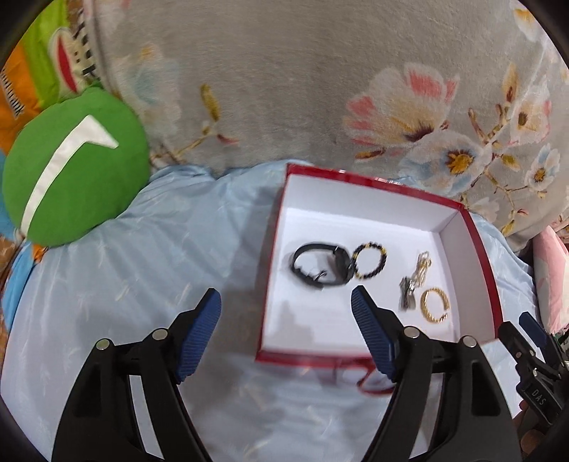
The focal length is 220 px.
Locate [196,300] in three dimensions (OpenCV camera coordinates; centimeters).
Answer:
(-11.4, 9.0, 25.5)

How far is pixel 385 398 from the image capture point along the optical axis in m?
0.187

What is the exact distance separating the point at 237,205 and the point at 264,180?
0.067 m

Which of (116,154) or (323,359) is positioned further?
(116,154)

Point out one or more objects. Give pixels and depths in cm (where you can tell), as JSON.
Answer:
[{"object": "gold bangle", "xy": [435, 305]}, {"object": "green round cushion", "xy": [71, 167]}, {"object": "grey flowered blanket", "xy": [320, 88], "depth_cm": 27.1}, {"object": "silver clasp", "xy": [410, 282], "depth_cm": 28.4}, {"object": "red box", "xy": [480, 248]}, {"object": "black watch band", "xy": [318, 264]}]

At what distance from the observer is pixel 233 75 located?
0.258 metres

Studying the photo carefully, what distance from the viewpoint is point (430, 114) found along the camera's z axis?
262mm

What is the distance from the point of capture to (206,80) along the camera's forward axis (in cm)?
26.4

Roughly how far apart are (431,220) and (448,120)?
0.189 m

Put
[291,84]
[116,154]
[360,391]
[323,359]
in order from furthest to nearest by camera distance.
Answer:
[116,154] → [291,84] → [360,391] → [323,359]

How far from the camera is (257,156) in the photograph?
392 mm

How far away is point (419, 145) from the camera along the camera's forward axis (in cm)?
32.3

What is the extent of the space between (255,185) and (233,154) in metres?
0.082

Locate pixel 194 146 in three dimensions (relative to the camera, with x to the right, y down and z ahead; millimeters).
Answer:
(-174, -164, 378)

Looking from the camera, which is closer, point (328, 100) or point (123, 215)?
point (328, 100)

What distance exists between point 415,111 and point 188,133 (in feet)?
1.306

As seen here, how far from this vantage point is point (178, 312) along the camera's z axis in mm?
239

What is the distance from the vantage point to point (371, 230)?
1.160 ft
